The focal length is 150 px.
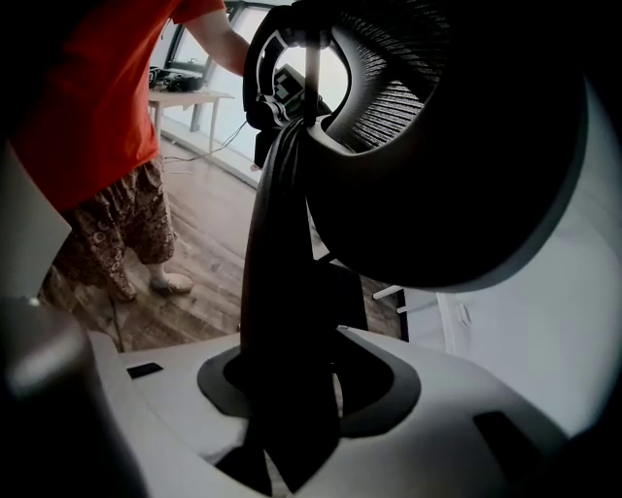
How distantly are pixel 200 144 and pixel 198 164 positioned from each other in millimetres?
295

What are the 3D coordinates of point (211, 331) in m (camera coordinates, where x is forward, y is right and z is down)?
(0.658, -0.554, 0.456)

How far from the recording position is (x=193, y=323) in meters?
0.623

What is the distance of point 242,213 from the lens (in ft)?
3.970

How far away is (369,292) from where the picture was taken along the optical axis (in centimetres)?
157.0

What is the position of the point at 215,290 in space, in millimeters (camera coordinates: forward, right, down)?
(788, -588, 254)

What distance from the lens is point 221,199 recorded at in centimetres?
114.7

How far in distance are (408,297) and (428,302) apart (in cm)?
25.7

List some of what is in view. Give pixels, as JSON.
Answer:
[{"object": "windows", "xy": [188, 48]}]

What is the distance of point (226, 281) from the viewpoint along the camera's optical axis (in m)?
0.859

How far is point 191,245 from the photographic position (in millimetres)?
827

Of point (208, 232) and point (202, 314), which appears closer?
point (202, 314)

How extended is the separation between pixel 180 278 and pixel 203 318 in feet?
0.873

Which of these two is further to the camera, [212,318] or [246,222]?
[246,222]

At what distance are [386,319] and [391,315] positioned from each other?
13.0cm

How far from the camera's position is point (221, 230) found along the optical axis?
39.95 inches

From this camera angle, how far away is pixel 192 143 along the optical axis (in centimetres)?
114.0
